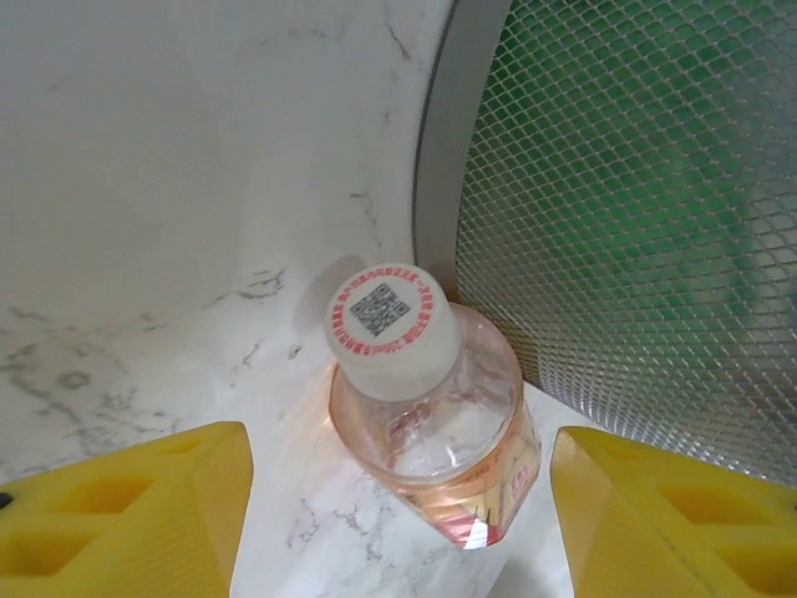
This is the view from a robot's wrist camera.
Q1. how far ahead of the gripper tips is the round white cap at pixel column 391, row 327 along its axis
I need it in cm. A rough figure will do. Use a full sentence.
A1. The round white cap at pixel column 391, row 327 lies ahead of the gripper tips, along the gripper axis, by 2 cm.

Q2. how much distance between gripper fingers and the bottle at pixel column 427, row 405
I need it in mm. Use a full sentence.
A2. The straight-line distance between the gripper tips and the bottle at pixel column 427, row 405 is 28 mm.

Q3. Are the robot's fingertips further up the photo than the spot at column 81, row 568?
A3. Yes.

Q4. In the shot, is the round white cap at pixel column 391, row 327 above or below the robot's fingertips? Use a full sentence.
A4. The round white cap at pixel column 391, row 327 appears above the robot's fingertips in the shot.

